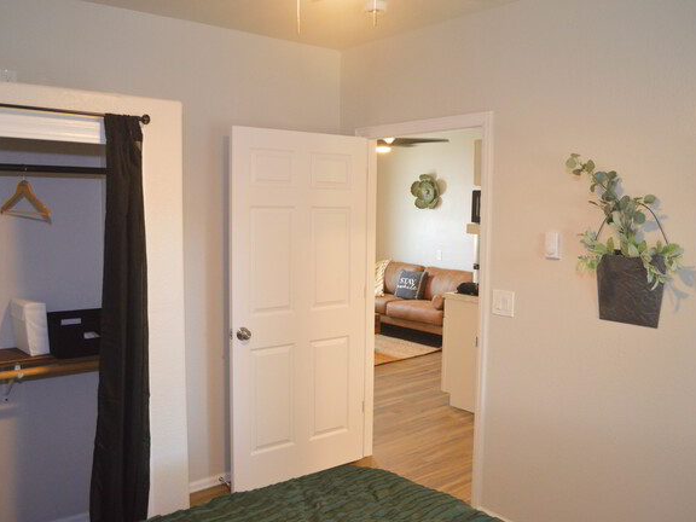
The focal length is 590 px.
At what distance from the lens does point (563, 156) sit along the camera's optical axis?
9.04 ft

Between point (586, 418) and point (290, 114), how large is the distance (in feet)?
7.89

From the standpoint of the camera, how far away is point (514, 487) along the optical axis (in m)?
3.02

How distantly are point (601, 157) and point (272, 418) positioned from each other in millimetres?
2234

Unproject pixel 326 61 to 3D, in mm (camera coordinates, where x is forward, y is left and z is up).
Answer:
(3849, 139, 1307)

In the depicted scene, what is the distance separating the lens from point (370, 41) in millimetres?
3653

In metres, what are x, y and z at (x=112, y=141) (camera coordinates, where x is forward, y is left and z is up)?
(2.33, 0.94, 0.48)

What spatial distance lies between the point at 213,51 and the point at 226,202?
0.86 metres

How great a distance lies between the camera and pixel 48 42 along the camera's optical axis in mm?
2827

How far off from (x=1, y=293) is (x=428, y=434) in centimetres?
302

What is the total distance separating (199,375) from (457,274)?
4.36m

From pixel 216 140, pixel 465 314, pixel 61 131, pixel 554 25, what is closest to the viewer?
pixel 61 131

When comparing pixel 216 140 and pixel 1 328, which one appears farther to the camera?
pixel 216 140

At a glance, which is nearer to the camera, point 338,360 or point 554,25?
point 554,25

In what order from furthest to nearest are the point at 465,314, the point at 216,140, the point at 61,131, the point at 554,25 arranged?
the point at 465,314 → the point at 216,140 → the point at 554,25 → the point at 61,131

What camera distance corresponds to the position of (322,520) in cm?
187

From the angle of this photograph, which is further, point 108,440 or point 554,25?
point 554,25

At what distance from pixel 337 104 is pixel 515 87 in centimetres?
137

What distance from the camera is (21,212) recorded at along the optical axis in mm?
2662

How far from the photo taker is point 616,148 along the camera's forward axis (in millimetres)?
2553

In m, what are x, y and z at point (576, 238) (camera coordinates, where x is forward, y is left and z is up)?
(2.71, -1.04, 0.10)

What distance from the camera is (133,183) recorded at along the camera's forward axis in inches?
93.1

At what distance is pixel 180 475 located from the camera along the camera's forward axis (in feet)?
8.53
